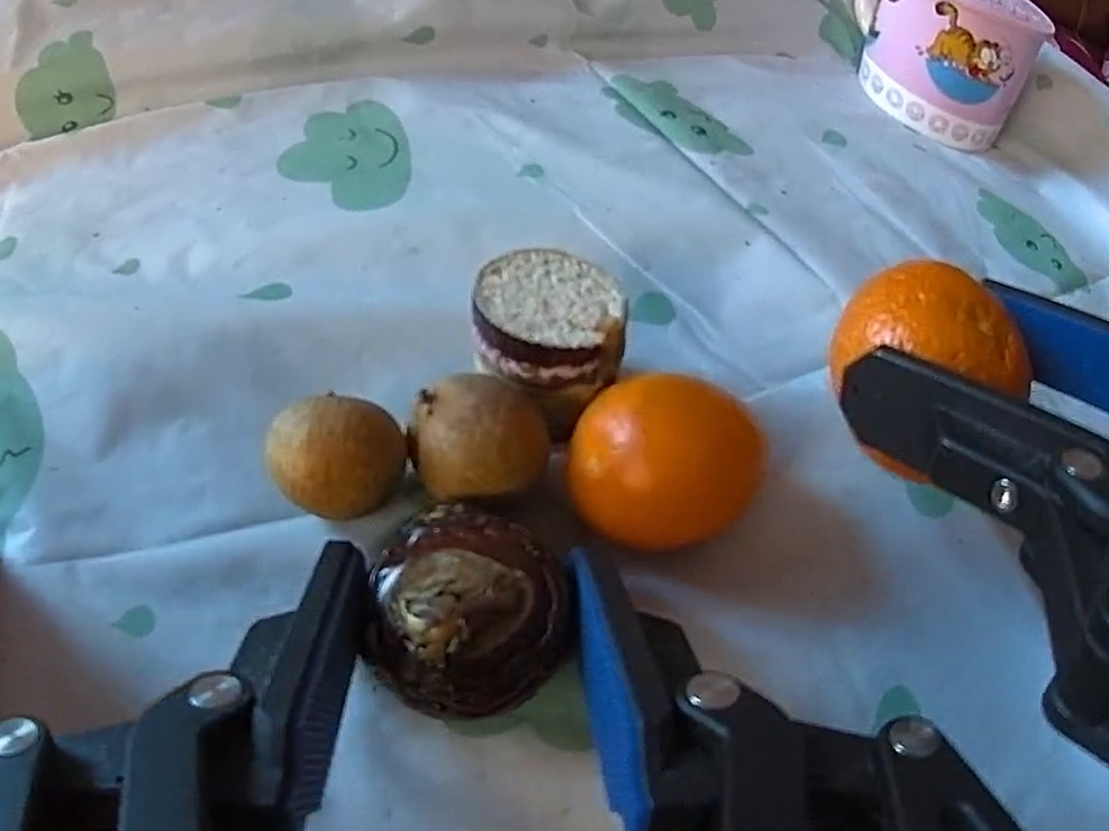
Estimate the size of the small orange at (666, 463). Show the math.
Real size ≈ 3.2 cm
Edges: (666, 374), (666, 548)
Size in the image = 548 − 374 = 174 px
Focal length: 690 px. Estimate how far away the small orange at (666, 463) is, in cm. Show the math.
Distance = focal length × real size / size in the image = 690 × 3.2 / 174 = 12.7 cm
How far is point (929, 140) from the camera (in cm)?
26.3
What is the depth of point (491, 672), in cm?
9.8
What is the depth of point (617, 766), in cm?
7.5
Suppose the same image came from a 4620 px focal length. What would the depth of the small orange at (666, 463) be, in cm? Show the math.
Distance = focal length × real size / size in the image = 4620 × 3.2 / 174 = 85.0 cm
